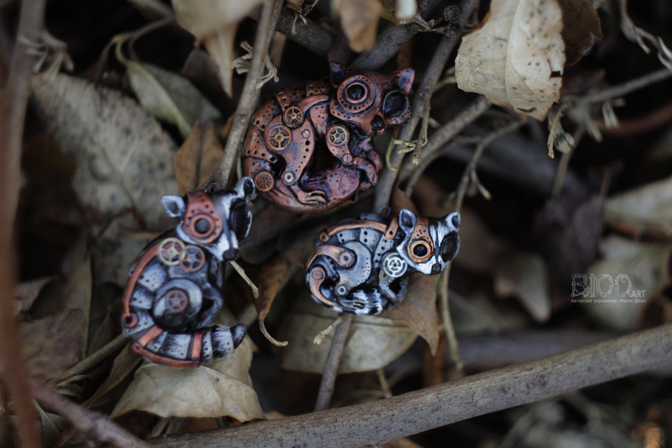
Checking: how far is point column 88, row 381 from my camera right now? 6.2in
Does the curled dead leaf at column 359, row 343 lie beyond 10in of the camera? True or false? false
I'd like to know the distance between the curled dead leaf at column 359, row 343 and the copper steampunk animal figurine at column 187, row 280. 2.3in
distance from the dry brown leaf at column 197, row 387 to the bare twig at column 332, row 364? 1.5in
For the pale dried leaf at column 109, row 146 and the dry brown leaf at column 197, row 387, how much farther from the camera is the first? 1.0in
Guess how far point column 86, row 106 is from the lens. 6.7in
